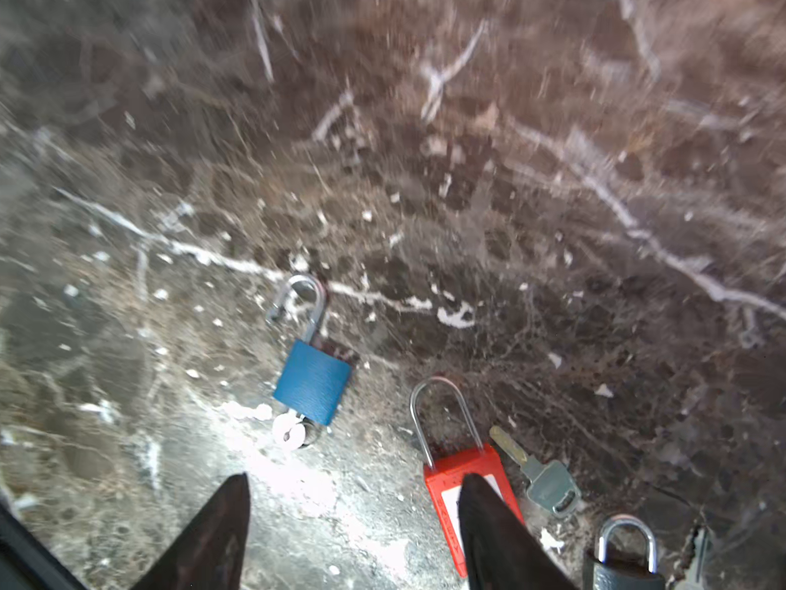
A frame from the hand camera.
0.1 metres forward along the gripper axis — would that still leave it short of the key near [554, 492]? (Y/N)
N.
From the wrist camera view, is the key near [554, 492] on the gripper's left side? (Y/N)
N.
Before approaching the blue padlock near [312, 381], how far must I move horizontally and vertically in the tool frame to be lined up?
Left by 0.02 metres and down by 0.04 metres.
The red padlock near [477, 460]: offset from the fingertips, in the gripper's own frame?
Right by 0.06 metres, down by 0.05 metres and forward by 0.05 metres.
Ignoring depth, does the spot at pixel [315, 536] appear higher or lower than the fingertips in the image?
Lower.
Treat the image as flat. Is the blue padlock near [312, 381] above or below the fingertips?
Above.
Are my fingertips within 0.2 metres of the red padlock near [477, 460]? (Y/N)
Y.
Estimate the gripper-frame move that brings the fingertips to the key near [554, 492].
Right by 0.11 metres, down by 0.08 metres and forward by 0.05 metres.
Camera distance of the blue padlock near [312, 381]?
0.19 metres.
